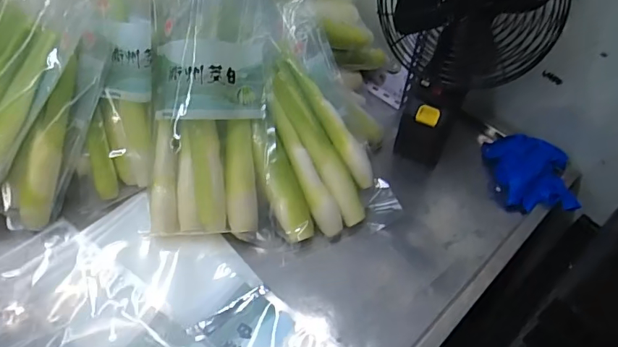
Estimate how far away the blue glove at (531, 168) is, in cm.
73.0
